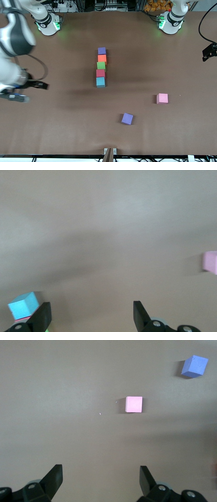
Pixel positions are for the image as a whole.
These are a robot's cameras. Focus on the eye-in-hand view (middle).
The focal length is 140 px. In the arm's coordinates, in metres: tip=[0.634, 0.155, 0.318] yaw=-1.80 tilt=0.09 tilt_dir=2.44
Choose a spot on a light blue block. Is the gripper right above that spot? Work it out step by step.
Light blue block: at (23, 305)
Where the gripper would land: (101, 251)
Error right in the image ≈ -0.258 m
Error up in the image ≈ -0.167 m
Image right, in the arm's axes = (cos(yaw), sin(yaw)) = (cos(-1.80), sin(-1.80)) = (-0.227, -0.974)
Image up, in the arm's axes = (-sin(yaw), cos(yaw)) = (0.974, -0.227)
Move = error right * image right + error up * image up = -0.258 * (-0.227, -0.974) + (-0.167) * (0.974, -0.227) = (-0.104, 0.289) m
New position = tip + move = (0.634, 0.155) + (-0.104, 0.289) = (0.530, 0.444) m
Length of the move = sqrt((-0.104)^2 + 0.289^2) = 0.307 m
Lined up (within 0.02 m)? 0.307 >= 0.02, so no
